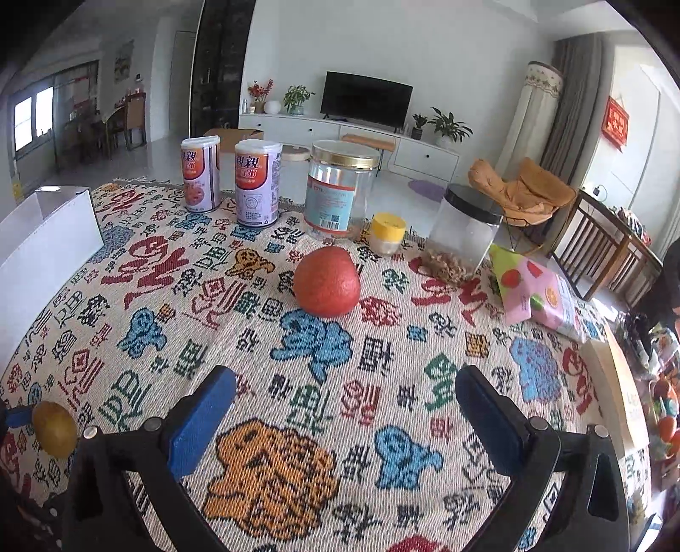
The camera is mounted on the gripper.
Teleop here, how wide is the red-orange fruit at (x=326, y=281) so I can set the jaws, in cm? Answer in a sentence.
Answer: Side to side, the width of the red-orange fruit at (x=326, y=281) is about 6 cm.
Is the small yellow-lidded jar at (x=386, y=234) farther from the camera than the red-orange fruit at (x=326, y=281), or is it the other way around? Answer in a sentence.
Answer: Measured from the camera, the farther of the small yellow-lidded jar at (x=386, y=234) and the red-orange fruit at (x=326, y=281) is the small yellow-lidded jar.
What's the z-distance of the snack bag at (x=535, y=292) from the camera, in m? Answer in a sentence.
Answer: The distance between the lens and the snack bag at (x=535, y=292) is 0.27 m.
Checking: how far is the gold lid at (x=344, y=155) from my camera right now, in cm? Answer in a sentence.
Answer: In this image, the depth of the gold lid at (x=344, y=155) is roughly 28 cm.
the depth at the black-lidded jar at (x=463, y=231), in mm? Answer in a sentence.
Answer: Looking through the camera, the black-lidded jar at (x=463, y=231) is about 292 mm away.
